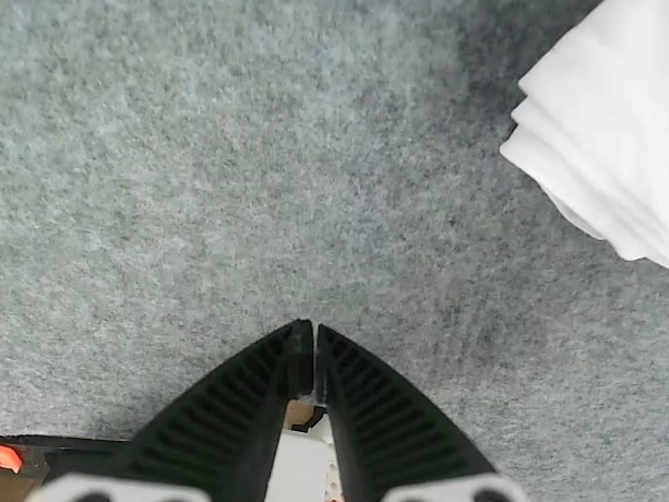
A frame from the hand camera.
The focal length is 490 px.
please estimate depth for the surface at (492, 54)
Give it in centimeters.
15.4cm
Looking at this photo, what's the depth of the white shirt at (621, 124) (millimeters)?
135mm
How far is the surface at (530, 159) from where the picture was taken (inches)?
6.0in
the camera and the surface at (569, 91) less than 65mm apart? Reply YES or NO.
NO
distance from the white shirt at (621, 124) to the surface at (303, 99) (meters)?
0.097m
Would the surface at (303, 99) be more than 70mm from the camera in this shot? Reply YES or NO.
YES
